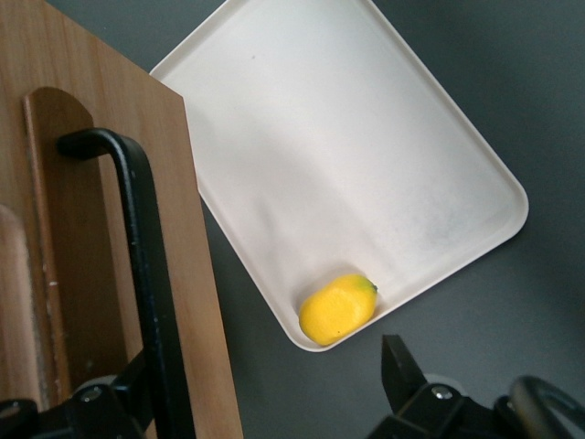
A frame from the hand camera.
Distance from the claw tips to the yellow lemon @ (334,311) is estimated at 18 centimeters.
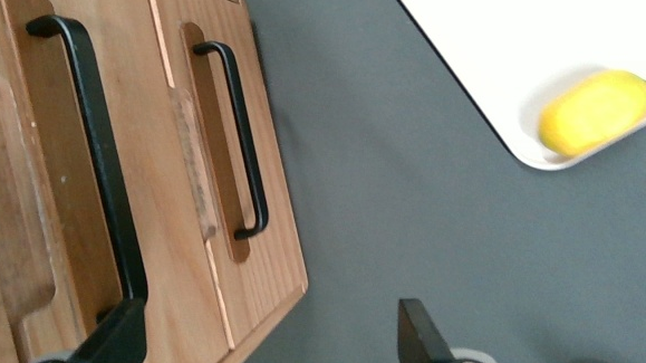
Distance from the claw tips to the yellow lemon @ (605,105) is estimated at 32 centimeters.
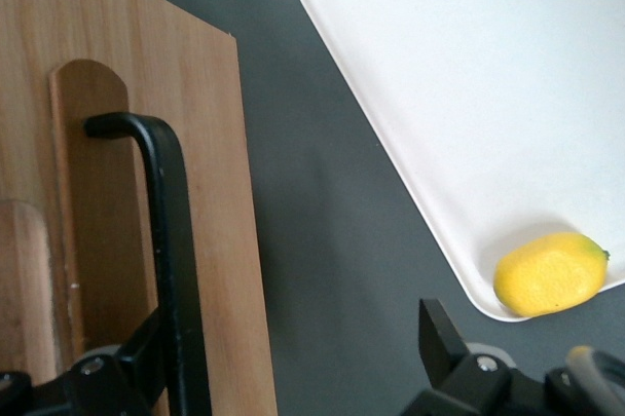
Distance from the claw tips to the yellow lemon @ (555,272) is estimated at 22 centimeters.
